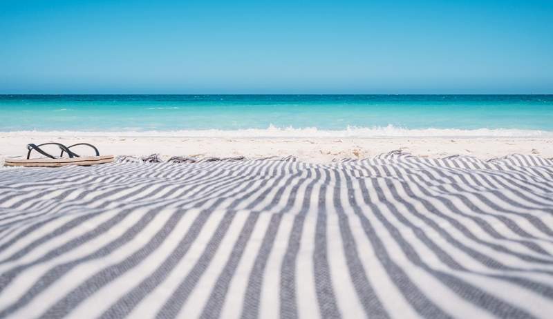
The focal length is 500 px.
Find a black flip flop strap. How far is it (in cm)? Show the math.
Location: (46, 154)
Edge pixels: (27, 148), (78, 155)
Apparent size = √((78 − 27)² + (155 − 148)²) = 51 px
Real size ≈ 12.5 cm
Depth = focal length × real size / apparent size = 500 × 12.5 / 51 = 122.5 cm
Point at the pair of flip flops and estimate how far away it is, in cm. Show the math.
Location: (59, 159)
Edge pixels: (4, 159), (112, 155)
Apparent size = √((112 − 4)² + (159 − 155)²) = 108 px
Real size ≈ 25.4 cm
Depth = focal length × real size / apparent size = 500 × 25.4 / 108 = 117.6 cm
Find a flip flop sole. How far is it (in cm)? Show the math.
Location: (59, 161)
Edge pixels: (4, 163), (113, 159)
Apparent size = √((113 − 4)² + (163 − 159)²) = 109 px
Real size ≈ 25.6 cm
Depth = focal length × real size / apparent size = 500 × 25.6 / 109 = 117.4 cm
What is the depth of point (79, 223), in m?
0.54
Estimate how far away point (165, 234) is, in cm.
54.9
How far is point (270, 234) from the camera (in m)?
0.55
